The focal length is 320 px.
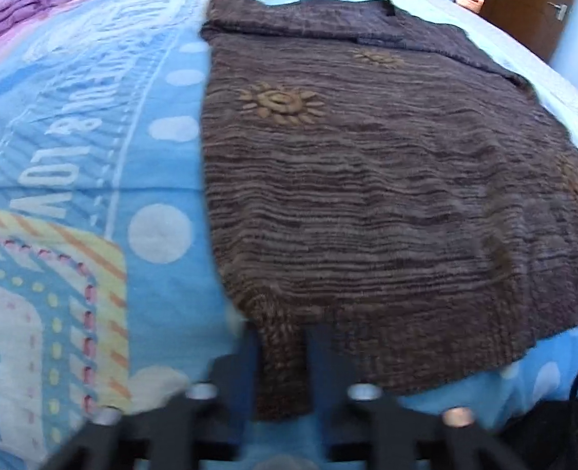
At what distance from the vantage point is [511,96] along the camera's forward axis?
0.272 meters

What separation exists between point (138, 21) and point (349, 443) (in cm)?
49.6

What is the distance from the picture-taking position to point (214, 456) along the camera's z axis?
0.062 metres

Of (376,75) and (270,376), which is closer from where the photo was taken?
(270,376)

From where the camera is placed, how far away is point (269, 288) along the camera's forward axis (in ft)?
0.399

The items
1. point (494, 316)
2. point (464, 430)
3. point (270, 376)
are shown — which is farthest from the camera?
point (494, 316)

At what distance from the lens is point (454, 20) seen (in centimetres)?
53.6

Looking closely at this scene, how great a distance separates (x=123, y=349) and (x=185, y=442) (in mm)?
65

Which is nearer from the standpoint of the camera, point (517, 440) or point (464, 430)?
point (464, 430)

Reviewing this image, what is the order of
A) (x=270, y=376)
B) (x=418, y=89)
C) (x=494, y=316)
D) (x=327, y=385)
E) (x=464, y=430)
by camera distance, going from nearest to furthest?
(x=464, y=430)
(x=327, y=385)
(x=270, y=376)
(x=494, y=316)
(x=418, y=89)

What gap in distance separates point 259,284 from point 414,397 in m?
0.082

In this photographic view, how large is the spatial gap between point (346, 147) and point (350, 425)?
0.466 feet

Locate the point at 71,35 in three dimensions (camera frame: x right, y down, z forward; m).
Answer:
(-0.327, -0.313, 0.321)

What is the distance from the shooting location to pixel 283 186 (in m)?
0.149

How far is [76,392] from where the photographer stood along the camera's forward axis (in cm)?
9.2

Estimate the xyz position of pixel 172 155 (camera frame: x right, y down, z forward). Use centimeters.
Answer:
(-6.1, -4.3, 15.5)

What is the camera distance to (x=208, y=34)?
0.862ft

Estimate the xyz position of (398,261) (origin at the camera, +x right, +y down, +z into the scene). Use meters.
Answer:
(0.050, 0.012, 0.136)

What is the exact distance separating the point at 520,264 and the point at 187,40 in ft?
1.113

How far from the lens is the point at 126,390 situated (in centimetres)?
9.7

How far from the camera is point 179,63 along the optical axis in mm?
227

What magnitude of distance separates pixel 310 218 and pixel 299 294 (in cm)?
3.7

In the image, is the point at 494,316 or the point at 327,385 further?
the point at 494,316
